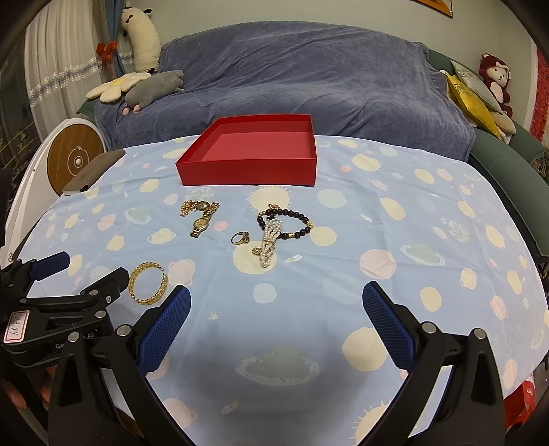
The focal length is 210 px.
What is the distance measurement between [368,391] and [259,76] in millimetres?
1378

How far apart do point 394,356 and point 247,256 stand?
0.203m

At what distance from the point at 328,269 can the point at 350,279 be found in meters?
0.028

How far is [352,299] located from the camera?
0.666ft

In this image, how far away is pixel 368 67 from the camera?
955 mm

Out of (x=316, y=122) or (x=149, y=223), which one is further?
(x=316, y=122)

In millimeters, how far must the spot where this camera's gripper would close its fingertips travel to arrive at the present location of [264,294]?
94

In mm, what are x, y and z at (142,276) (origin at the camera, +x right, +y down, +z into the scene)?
(-171, 69, 228)

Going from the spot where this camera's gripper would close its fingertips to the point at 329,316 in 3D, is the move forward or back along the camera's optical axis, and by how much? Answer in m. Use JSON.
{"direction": "forward", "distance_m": 0.063}

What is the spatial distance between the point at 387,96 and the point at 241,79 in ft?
2.768

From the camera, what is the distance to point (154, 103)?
97.4 cm

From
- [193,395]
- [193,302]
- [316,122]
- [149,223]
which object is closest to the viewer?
[193,395]

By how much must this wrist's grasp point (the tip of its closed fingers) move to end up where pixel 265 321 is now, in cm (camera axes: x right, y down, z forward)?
(-1.0, 6.1, 6.4)

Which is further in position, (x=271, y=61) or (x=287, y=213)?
(x=271, y=61)

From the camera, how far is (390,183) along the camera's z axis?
1.125 ft

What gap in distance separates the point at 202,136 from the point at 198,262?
0.991ft

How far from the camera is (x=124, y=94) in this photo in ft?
3.025

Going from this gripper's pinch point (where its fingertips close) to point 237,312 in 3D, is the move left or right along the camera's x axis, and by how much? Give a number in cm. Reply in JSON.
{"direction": "left", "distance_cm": 3.9}

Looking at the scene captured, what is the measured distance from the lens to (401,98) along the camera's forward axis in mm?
833

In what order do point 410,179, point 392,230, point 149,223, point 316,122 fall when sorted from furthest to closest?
point 316,122 → point 410,179 → point 149,223 → point 392,230

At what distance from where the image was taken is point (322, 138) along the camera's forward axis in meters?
0.481

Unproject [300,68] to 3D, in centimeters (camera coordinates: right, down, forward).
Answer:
(15.0, -91.1, 99.6)

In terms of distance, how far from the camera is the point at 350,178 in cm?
35.3

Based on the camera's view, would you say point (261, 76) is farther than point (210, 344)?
Yes

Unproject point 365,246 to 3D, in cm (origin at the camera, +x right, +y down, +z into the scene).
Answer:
(11.5, 3.0, 25.2)

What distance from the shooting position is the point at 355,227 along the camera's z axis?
0.276 m

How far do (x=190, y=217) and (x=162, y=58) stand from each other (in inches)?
69.87
